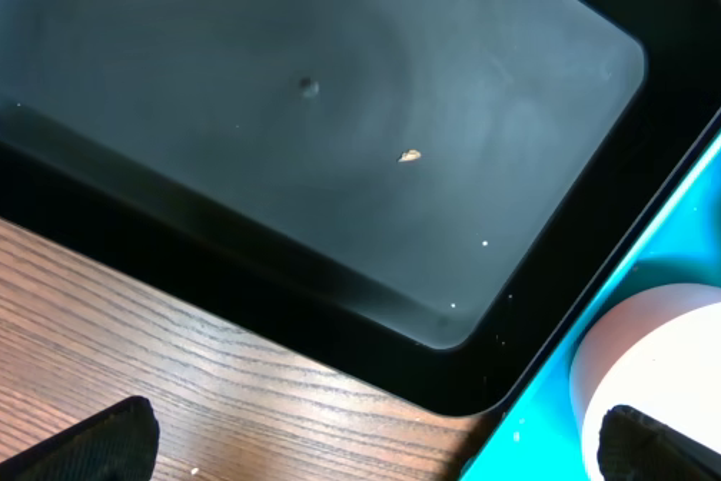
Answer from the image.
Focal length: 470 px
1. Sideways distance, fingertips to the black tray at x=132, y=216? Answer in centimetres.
left by 11.0 centimetres
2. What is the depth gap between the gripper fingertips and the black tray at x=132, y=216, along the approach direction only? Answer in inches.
roughly 4.8 inches
